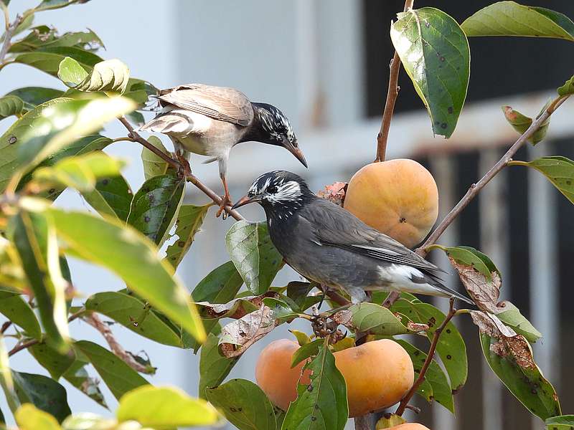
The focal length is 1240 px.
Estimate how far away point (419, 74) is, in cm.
101.3
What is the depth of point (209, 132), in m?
1.534
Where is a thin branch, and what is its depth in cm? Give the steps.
Location: (489, 175)
Endpoints: (417, 253), (567, 95)
Apparent span = √((567 − 417)² + (253 − 95)²) = 218 px
Actual span ≈ 19.0 cm
Distance = focal length × actual span ÷ apparent span = 1240 × 19.0 ÷ 218 = 108.1 cm
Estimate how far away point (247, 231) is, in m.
1.122
